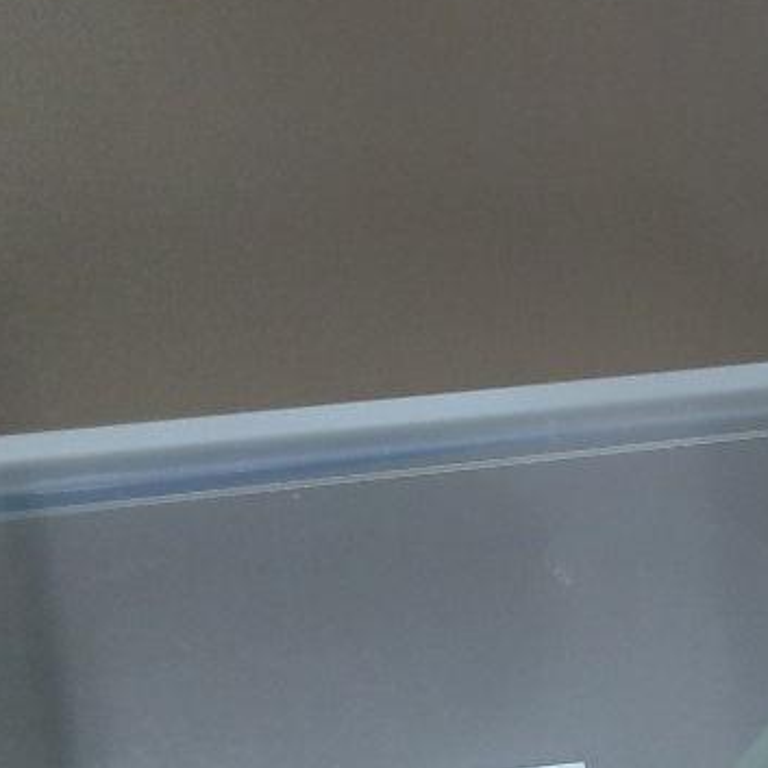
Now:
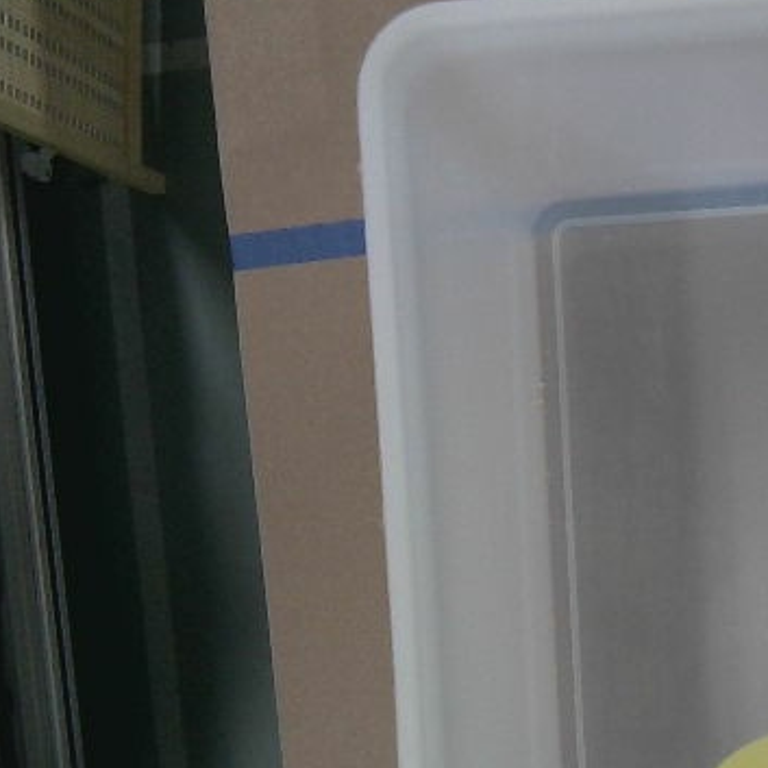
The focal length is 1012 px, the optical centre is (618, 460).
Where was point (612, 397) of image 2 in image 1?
out of view
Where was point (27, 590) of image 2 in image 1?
out of view
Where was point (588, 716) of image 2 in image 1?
out of view
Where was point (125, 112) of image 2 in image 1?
out of view
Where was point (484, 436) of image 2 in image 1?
out of view
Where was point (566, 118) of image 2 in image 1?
out of view
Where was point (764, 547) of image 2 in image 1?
out of view
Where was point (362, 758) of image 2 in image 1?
out of view
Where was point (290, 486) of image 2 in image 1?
out of view
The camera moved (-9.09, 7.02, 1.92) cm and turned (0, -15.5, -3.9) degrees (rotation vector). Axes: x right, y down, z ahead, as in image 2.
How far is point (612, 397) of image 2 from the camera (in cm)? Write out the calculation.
In image 1: out of view, so can't triangulate
Depth: about 26.7 cm
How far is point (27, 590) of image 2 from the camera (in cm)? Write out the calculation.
In image 1: out of view, so can't triangulate
Depth: about 95.3 cm
